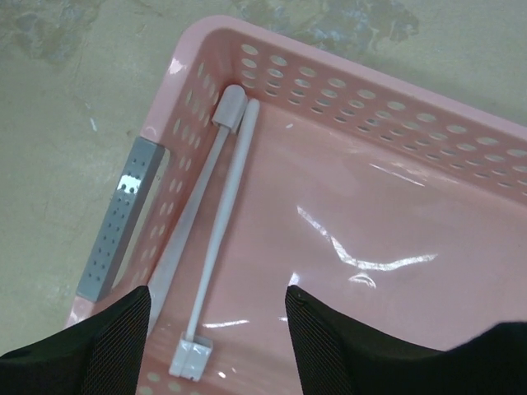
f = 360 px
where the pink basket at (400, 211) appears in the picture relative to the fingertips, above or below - Above
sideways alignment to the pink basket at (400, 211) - Right: 11.9 centimetres
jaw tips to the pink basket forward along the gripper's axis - 8.2 centimetres
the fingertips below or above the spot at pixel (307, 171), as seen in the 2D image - Below
